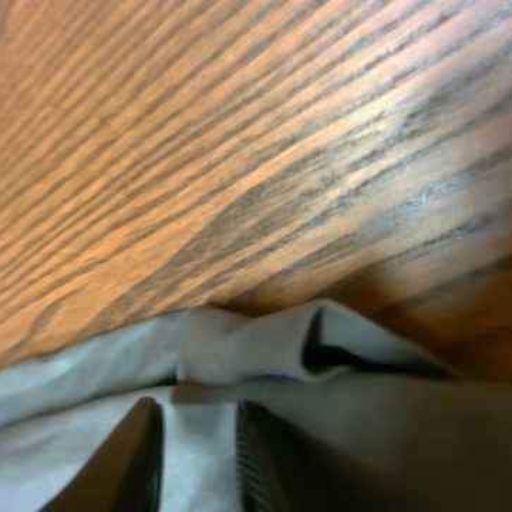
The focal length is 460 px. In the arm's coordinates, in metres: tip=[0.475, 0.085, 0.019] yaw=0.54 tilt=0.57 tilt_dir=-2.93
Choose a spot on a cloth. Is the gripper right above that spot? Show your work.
Cloth: pixel (440, 443)
Spot straight below the gripper: (239, 382)
Error right in the picture ≈ 0.043 m
Error up in the picture ≈ 0.000 m
Picture right, in the arm's axes = (cos(yaw), sin(yaw)) = (cos(0.54), sin(0.54)) = (0.858, 0.514)
Picture up, in the arm's axes = (-sin(yaw), cos(yaw)) = (-0.514, 0.858)
Move = error right * picture right + error up * picture up = 0.043 * (0.858, 0.514) + 0.000 * (-0.514, 0.858) = (0.037, 0.022) m
New position = tip + move = (0.475, 0.085) + (0.037, 0.022) = (0.512, 0.107) m
Distance to move = sqrt(0.037^2 + 0.022^2) = 0.043 m
Lined up (within 0.02 m)? 0.043 >= 0.02, so no
